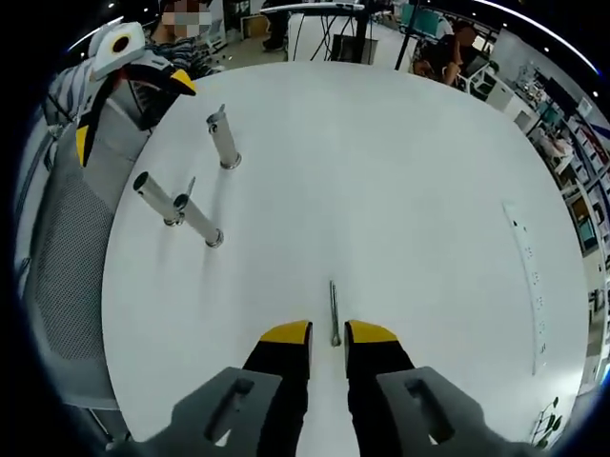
the depth at the surface at (296, 168), in cm? -> 20.3cm
I need to know which is nearer the camera, the surface at (265, 89) or the surface at (312, 176). -> the surface at (312, 176)
Checking: how far is the surface at (284, 195) from my camera right now, in cm? -> 18.8cm
how much behind the surface at (460, 372) is the surface at (330, 75)
In cm, please. -> 19.8cm
Depth estimate for the surface at (423, 78), please. In cm, please. -> 39.0cm
In the actual world, the surface at (296, 168) is how far from the surface at (312, 176), in cm? -> 1.9cm
